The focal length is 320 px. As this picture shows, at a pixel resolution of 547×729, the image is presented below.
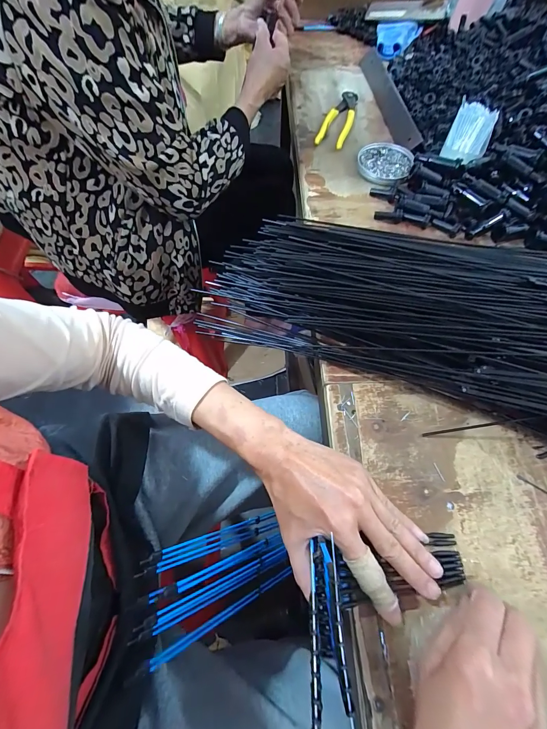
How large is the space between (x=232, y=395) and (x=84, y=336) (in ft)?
0.510

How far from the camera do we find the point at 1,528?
193 millimetres

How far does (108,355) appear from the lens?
1.108 feet

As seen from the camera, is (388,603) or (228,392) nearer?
(388,603)

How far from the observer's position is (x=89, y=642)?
12.67 inches

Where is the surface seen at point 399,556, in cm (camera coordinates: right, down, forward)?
(10.4, 15.8, 26.1)

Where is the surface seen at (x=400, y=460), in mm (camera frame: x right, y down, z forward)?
(127, 96, 316)

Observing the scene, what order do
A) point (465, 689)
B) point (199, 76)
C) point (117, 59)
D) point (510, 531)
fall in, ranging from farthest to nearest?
point (199, 76) → point (117, 59) → point (510, 531) → point (465, 689)

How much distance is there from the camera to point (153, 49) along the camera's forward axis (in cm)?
42.5

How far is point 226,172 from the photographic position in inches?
20.99

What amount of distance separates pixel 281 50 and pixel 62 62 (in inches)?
15.16

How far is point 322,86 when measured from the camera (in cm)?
62.2

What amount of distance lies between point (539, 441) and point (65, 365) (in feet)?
1.548

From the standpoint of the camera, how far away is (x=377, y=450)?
0.320 metres

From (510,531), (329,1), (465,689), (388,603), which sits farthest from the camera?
(329,1)

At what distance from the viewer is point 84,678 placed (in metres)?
0.307

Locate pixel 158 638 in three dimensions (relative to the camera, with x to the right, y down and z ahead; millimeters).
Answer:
(-133, 316, 366)

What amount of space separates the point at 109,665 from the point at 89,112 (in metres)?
0.630

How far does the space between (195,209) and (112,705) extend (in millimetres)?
630

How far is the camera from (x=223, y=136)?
1.678 feet

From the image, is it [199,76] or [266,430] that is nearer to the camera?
[266,430]

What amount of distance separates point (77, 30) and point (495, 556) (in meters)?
0.677

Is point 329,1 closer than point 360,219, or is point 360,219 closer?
point 360,219
